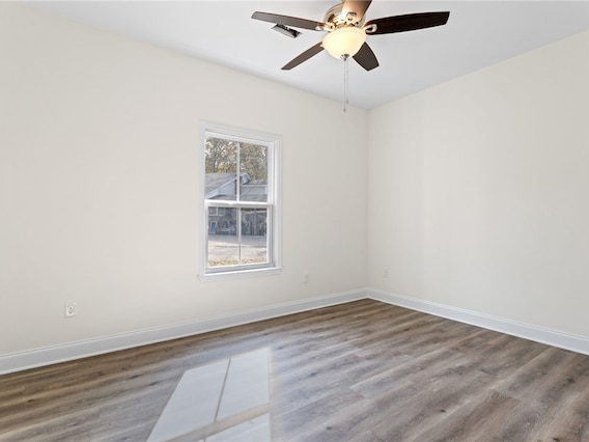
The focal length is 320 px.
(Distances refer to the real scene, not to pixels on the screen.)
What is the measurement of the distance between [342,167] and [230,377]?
323cm

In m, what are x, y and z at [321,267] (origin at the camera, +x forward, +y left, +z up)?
(4.48, -0.38, -0.64)

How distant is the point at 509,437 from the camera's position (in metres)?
1.80

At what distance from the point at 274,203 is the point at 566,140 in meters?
3.04

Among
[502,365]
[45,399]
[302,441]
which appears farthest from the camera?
[502,365]

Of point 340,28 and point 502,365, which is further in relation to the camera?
point 502,365

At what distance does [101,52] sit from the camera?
9.42 feet

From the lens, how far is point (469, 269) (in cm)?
381

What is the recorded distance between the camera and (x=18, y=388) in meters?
2.25

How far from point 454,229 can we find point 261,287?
2.46 m

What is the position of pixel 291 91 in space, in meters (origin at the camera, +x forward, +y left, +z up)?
(4.15, 0.03, 1.66)

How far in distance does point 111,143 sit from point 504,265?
4145 millimetres

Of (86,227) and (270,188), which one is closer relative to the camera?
(86,227)

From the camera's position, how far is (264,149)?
13.3 ft

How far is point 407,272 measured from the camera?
448 cm

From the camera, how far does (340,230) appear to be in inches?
185

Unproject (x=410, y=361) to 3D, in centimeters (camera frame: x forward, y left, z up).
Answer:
(274, -98, -119)

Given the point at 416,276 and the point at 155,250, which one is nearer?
the point at 155,250

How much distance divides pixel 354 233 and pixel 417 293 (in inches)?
47.0

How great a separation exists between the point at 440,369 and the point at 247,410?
1.57 metres

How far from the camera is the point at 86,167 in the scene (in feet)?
9.20

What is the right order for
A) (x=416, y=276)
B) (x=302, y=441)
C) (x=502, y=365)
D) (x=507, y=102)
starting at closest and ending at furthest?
(x=302, y=441)
(x=502, y=365)
(x=507, y=102)
(x=416, y=276)

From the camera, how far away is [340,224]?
15.4 feet
